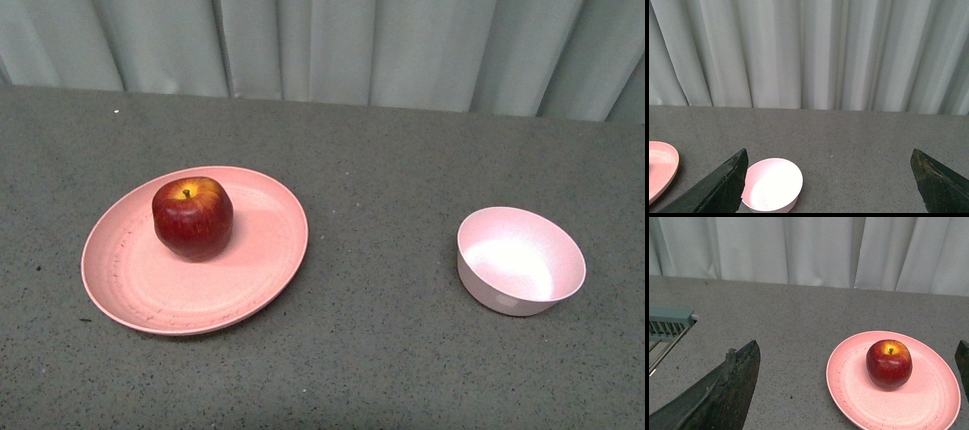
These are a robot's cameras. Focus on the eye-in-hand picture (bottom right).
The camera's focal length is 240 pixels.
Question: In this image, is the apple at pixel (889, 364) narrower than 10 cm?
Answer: Yes

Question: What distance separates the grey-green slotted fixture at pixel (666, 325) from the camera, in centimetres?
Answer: 57.7 cm

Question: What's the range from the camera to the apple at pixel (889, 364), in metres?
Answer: 0.373 m

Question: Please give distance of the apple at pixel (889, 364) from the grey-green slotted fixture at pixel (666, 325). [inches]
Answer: 21.4 in

